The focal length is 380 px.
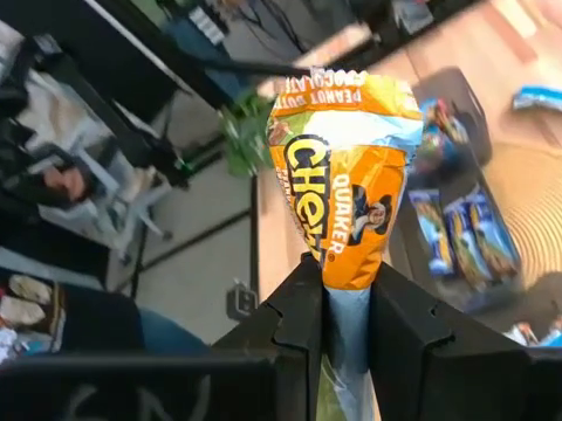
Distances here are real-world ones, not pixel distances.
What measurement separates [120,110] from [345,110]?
0.95m

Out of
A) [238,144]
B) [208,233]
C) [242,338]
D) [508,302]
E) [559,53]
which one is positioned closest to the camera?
[242,338]

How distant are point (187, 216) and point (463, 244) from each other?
2.32 meters

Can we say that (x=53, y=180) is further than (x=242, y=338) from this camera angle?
Yes

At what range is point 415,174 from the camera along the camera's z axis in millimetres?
515

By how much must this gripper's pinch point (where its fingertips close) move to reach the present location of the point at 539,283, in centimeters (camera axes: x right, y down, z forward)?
(22.3, 5.1, 23.0)

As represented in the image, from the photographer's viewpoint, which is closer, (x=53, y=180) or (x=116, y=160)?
(x=53, y=180)

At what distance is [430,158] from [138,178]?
279.1cm

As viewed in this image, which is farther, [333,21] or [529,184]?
[333,21]

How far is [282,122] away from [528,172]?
49.4cm

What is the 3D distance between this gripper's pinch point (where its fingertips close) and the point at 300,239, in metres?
0.55

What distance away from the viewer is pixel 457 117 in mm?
526

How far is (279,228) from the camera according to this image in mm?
706

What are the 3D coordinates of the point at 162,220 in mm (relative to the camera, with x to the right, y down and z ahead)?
(-839, 70, 2793)

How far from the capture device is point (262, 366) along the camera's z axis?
0.114 ft

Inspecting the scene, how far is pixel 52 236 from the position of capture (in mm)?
2650

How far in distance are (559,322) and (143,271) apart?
2577mm

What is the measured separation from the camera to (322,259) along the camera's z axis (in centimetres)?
8.4

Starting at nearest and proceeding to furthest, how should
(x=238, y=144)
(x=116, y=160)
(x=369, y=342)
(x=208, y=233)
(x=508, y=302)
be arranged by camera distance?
(x=369, y=342) → (x=508, y=302) → (x=238, y=144) → (x=208, y=233) → (x=116, y=160)

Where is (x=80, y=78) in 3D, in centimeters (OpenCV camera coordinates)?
(-43.3, -28.6, 85.4)

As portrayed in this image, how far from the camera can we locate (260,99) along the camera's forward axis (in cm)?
76.0

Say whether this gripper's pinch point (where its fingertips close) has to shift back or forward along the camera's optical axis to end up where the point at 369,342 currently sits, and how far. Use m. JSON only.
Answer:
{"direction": "back", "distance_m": 0.018}

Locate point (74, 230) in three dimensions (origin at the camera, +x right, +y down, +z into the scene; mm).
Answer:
(-1463, 145, 2826)

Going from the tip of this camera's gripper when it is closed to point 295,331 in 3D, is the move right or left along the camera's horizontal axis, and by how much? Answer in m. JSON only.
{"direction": "left", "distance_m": 0.017}

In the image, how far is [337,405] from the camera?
0.303 ft

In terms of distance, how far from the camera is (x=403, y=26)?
0.71 meters

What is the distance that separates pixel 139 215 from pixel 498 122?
2.62 m
